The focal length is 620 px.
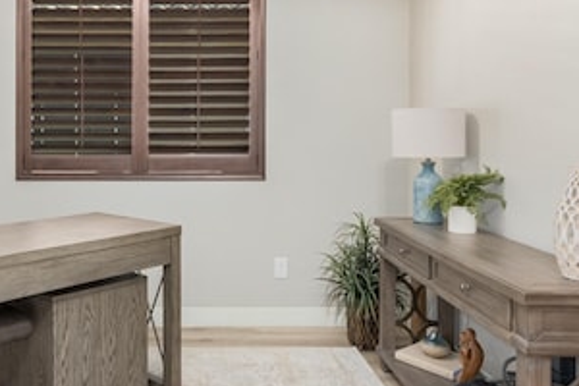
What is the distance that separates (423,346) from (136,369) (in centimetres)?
146

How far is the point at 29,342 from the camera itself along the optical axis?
238 centimetres

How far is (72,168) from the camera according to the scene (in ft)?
12.4

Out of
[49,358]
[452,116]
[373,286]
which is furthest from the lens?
[373,286]

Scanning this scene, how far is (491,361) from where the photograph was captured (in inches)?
123

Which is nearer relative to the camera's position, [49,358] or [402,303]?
[49,358]

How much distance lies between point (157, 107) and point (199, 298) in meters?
1.24

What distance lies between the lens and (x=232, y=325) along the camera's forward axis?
13.1 ft

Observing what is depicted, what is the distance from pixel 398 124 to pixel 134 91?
1672mm

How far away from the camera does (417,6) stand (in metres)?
3.85

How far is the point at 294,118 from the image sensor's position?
393 centimetres

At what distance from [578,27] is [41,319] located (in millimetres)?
2252

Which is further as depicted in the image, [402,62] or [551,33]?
[402,62]

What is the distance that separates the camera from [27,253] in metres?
2.13

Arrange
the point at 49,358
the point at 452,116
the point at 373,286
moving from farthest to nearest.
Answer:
the point at 373,286, the point at 452,116, the point at 49,358

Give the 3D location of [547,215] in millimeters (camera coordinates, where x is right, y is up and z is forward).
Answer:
(975, -70, 2584)

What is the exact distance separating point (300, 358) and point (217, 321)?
2.30ft

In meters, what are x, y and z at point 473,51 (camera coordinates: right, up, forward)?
(0.89, 0.71, 3.14)

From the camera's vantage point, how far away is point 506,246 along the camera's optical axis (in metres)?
2.69

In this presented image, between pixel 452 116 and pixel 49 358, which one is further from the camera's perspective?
pixel 452 116

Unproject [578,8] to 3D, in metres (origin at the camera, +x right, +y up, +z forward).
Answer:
(1.01, 0.67, 2.31)

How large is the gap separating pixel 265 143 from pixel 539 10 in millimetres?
1831

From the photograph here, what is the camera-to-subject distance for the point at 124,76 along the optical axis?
3752 millimetres
